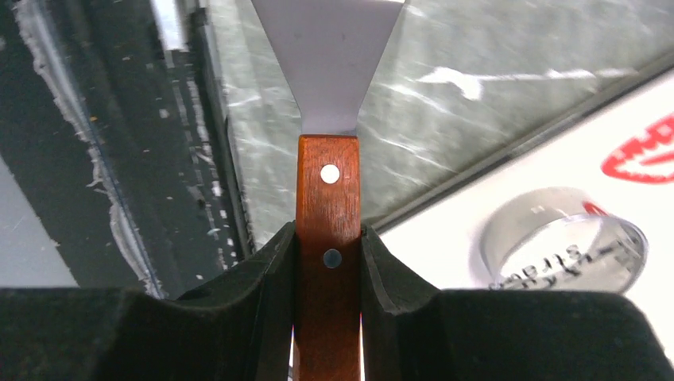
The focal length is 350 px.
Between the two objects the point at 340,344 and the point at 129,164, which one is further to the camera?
the point at 129,164

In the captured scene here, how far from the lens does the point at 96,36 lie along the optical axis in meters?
0.163

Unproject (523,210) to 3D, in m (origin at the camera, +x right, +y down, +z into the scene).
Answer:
(0.106, 0.013, 0.201)

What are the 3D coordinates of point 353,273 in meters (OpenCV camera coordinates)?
(0.004, 0.030, 0.123)

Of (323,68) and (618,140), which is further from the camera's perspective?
(618,140)

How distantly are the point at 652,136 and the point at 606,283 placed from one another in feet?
0.349

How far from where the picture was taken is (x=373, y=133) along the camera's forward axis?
0.626ft

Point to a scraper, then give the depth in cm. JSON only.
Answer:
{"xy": [327, 190], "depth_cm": 13.2}

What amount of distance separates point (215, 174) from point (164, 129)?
0.036 m

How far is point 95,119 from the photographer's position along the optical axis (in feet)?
0.602

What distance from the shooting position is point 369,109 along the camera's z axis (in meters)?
0.184

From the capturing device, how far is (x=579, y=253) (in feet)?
0.753

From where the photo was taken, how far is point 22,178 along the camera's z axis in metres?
0.198

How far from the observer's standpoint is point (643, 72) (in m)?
0.173

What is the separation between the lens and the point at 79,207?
20.8 cm

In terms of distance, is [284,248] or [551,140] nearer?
[284,248]

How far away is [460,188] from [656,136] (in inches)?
4.27

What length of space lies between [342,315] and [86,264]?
0.678 ft
